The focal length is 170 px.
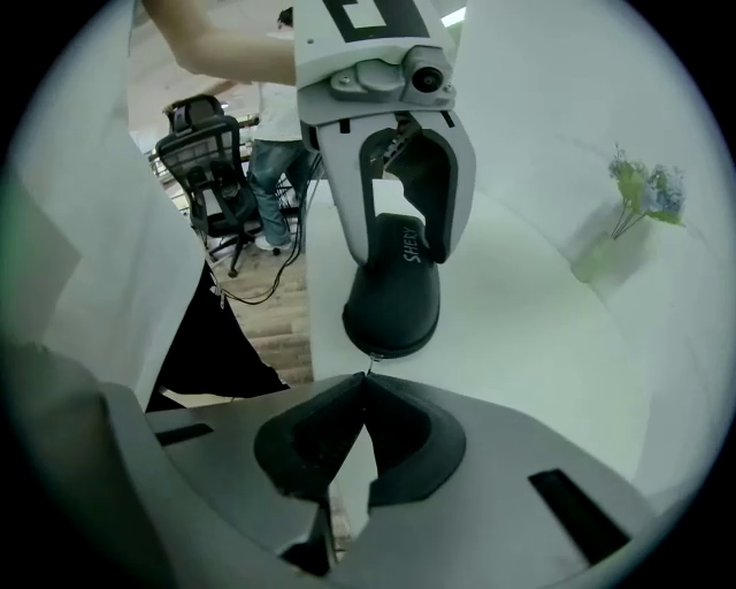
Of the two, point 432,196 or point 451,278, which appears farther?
point 451,278

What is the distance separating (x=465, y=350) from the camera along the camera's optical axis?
0.139m

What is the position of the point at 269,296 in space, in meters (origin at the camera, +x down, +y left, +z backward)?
(0.041, 0.606, -0.991)

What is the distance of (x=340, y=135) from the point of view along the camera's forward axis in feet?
0.236

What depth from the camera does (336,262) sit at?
0.645 feet

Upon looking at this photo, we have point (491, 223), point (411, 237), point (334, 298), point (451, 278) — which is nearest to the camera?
point (411, 237)

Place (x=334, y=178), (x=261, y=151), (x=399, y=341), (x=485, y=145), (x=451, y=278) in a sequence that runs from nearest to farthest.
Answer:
(x=334, y=178) → (x=399, y=341) → (x=451, y=278) → (x=485, y=145) → (x=261, y=151)

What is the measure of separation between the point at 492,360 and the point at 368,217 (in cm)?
16.1

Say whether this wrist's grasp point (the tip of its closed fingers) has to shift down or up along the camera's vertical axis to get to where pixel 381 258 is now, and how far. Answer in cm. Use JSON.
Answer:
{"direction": "up", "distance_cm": 7.6}

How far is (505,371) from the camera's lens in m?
0.125

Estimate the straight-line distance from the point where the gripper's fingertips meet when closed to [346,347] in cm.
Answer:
3.0

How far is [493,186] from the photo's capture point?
1.564 ft

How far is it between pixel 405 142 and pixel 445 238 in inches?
2.90

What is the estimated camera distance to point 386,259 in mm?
124

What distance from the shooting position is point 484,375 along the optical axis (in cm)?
12.3

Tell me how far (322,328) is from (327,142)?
131 millimetres

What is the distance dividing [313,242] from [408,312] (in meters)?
0.166

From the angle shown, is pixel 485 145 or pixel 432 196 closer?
pixel 432 196

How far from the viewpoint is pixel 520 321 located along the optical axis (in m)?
0.163

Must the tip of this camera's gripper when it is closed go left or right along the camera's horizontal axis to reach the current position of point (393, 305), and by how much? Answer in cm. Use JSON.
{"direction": "right", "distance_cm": 2.4}

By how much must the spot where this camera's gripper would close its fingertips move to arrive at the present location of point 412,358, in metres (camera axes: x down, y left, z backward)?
(0.002, -0.043, -0.025)

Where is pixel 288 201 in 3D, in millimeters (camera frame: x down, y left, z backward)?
(-780, 706, -1367)

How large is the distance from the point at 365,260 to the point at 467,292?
143 mm

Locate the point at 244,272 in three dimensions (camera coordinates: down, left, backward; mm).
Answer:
(-126, 886, -1093)

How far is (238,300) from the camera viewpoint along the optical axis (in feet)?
3.111
